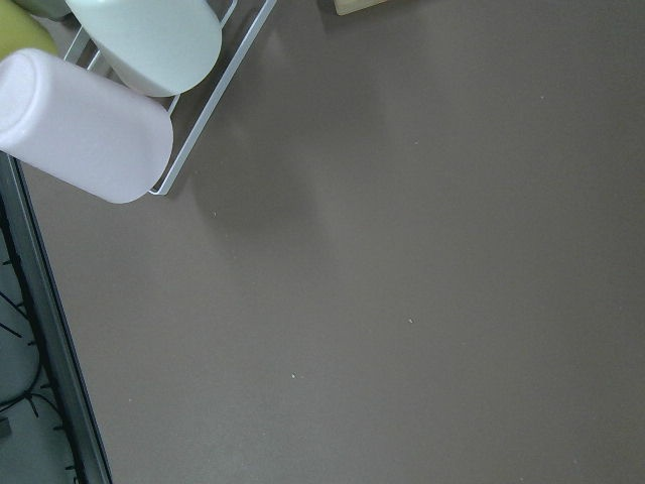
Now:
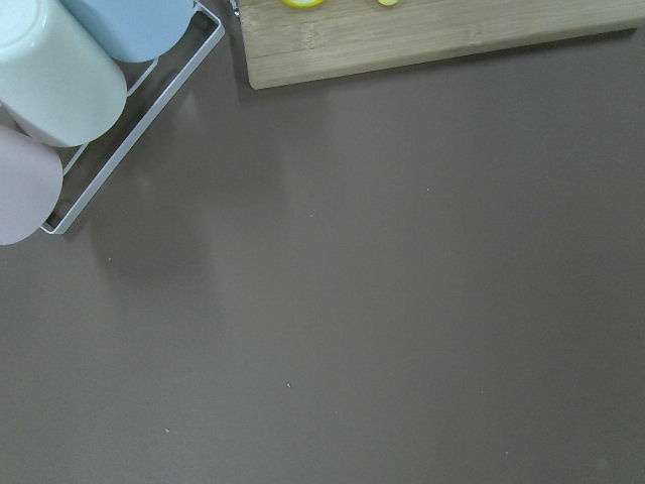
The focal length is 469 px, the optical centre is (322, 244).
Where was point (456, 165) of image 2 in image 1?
[571, 66]
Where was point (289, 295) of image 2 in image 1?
[401, 229]
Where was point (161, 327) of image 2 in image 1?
[274, 275]
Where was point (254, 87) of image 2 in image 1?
[340, 12]
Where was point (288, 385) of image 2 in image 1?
[410, 321]
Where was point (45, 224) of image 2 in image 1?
[153, 187]
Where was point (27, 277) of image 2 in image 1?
[138, 241]
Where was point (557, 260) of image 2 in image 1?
out of view
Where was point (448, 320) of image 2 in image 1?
[577, 236]
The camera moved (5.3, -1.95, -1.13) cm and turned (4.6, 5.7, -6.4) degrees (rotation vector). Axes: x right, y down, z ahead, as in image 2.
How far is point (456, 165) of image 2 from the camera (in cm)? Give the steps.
Same point in image 1: (571, 66)
Lens distortion: small
Corrected for the turn = (571, 66) rotated by (-4.6, -5.7, 6.4) degrees = (524, 139)
Parallax in x = 524 - 456 = 68 px
Pixels from centre = 524 - 322 = 202 px
Depth = (focal length * move right - pixels from centre * move ahead) / parallax = (469 * 5.3 - 202 * (-1.13)) / 68 = (2485.7 - (-228.26)) / 68 = 2713.96 / 68 = 39.9 cm
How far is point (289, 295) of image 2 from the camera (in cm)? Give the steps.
Same point in image 1: (401, 229)
Lens distortion: small
Corrected for the turn = (401, 229) rotated by (-4.6, -5.7, 6.4) degrees = (353, 273)
Parallax in x = 353 - 289 = 64 px
Pixels from centre = 353 - 322 = 31 px
Depth = (focal length * move right - pixels from centre * move ahead) / parallax = (469 * 5.3 - 31 * (-1.13)) / 64 = (2485.7 - (-35.03)) / 64 = 2520.73 / 64 = 39.4 cm
